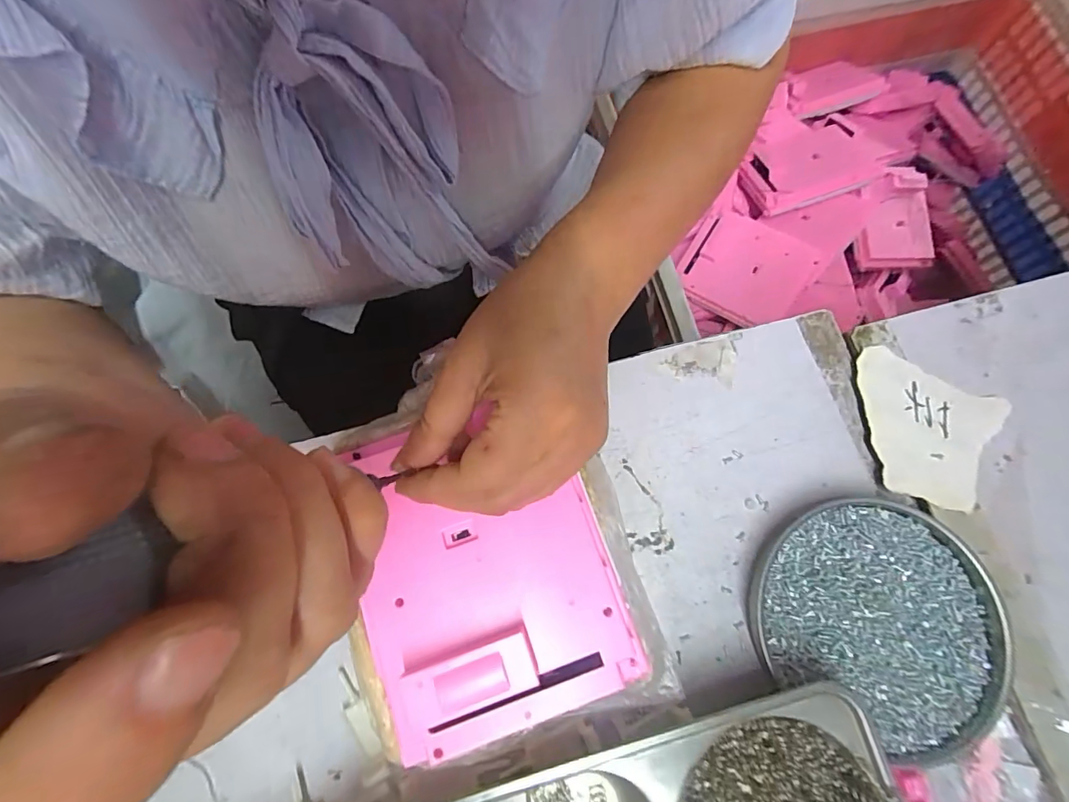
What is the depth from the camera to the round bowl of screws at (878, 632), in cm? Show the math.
Opposite edges: (891, 500), (893, 764)
True size across the line of sight ≈ 15.5 cm
Size in the image = √((893 − 891)² + (764 − 500)²) = 264 px
Focal length ≈ 480 px
Depth = focal length × true size ÷ size in the image = 480 × 15.5 ÷ 264 = 28.2 cm
